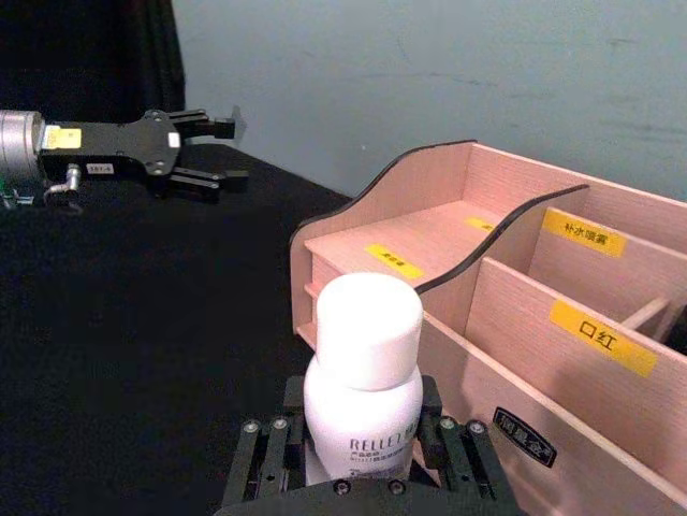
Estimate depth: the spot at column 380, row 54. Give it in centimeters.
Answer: 50.7 centimeters
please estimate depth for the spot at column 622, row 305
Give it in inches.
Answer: 9.8 inches
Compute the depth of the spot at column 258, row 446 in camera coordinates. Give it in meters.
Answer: 0.131 meters
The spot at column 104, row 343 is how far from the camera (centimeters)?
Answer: 32.6 centimeters
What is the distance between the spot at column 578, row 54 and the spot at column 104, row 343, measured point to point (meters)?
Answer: 0.454 meters
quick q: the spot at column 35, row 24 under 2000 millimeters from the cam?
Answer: yep
